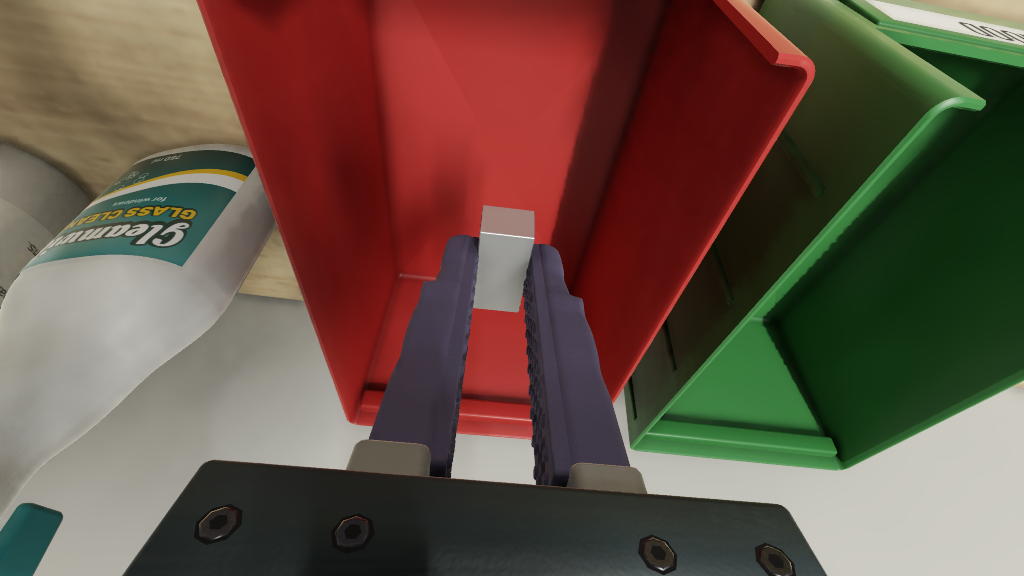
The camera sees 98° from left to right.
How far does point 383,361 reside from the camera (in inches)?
11.86

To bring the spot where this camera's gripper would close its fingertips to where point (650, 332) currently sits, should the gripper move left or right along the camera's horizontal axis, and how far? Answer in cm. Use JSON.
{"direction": "right", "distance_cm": 6.4}

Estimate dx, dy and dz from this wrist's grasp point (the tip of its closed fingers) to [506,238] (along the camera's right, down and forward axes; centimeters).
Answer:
(0.2, -0.6, -2.2)

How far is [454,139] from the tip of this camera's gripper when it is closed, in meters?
0.124

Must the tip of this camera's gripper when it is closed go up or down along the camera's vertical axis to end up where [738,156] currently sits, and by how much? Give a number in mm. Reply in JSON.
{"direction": "up", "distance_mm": 30}

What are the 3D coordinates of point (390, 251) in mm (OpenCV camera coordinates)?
(-86, -26, 318)

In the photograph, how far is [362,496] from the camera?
5.7 centimetres

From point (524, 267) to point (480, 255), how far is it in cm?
1.6

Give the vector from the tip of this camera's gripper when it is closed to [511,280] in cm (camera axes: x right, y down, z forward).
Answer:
(0.4, 0.8, -0.6)

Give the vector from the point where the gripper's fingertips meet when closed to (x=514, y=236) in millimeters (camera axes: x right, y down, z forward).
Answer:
(5, -6, -22)

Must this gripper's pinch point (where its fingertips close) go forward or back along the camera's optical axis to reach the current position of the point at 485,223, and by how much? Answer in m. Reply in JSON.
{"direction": "back", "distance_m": 0.020}

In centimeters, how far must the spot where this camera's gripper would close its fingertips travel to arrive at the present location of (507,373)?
15.5

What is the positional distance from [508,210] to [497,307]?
0.040m

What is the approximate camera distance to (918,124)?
0.394 ft

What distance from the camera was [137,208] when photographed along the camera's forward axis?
22.8 centimetres

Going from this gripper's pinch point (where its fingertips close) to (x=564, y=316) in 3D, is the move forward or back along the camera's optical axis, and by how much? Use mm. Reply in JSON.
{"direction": "back", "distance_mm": 47}

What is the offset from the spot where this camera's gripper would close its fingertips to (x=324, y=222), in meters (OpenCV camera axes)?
(-0.076, -0.017, 0.023)

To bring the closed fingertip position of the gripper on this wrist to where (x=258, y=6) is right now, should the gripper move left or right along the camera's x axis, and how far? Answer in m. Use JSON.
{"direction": "left", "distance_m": 0.066}

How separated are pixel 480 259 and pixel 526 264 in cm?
1.6

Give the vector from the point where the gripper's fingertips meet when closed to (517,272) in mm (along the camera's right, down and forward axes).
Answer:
(6, 5, -10)
